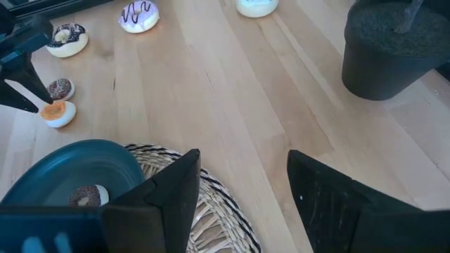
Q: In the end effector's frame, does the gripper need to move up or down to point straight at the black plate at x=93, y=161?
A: Down
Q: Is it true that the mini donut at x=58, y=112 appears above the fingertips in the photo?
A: Yes
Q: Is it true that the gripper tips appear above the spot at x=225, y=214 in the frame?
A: Yes
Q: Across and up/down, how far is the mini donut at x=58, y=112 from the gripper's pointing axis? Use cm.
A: 28.3 cm left and 5.3 cm down
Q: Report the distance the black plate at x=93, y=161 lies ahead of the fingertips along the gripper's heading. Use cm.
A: 17.9 cm
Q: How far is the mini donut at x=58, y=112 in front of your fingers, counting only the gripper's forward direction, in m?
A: 0.257 m
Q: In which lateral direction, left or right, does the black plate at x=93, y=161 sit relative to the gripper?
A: Left
